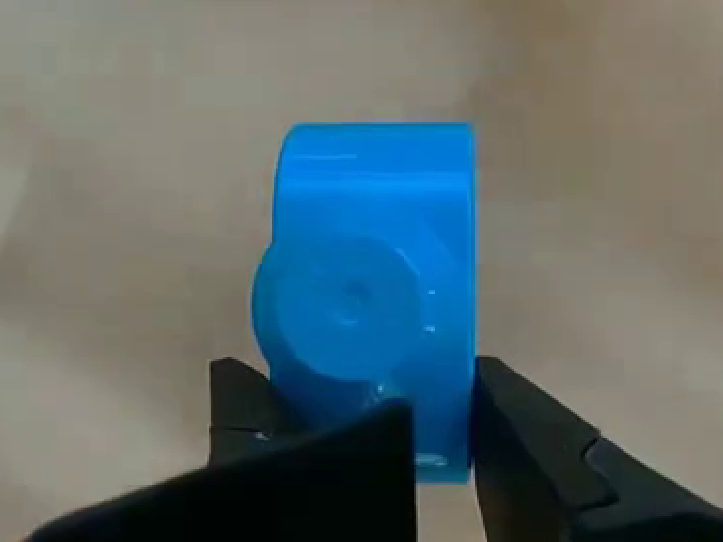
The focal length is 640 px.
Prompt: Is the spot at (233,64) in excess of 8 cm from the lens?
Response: yes

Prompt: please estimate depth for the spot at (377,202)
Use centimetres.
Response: 9.3 cm

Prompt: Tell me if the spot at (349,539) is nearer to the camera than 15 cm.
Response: yes

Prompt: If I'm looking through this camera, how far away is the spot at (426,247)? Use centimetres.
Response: 9.1 cm

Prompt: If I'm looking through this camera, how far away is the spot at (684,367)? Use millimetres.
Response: 149 mm

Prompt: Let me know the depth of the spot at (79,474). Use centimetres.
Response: 18.8 cm

